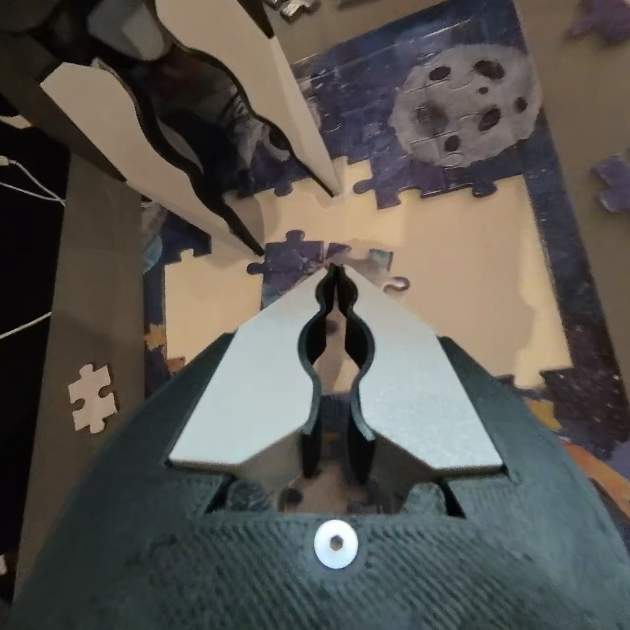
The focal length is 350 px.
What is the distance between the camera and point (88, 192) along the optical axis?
0.779ft

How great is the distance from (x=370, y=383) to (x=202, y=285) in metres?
0.139

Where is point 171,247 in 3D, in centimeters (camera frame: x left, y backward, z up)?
(8.0, -20.6, 4.0)

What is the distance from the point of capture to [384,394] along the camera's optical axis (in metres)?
0.078

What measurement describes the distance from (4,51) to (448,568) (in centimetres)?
19.5

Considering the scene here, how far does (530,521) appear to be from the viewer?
5.5 cm

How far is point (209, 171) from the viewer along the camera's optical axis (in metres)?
0.202

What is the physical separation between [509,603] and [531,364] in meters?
0.108

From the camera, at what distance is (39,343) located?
24.3 centimetres

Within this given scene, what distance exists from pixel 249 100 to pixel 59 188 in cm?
19.7

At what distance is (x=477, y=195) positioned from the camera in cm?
14.6

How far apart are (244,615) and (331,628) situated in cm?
1.1

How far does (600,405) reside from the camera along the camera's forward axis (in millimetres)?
123

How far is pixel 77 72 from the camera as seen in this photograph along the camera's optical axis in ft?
0.429

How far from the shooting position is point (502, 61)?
14.8 centimetres

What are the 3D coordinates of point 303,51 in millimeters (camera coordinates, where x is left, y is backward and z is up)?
(5, -189, 146)

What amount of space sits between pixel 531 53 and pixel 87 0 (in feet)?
0.579

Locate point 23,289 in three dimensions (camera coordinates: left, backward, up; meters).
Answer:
(0.184, -0.240, 0.018)
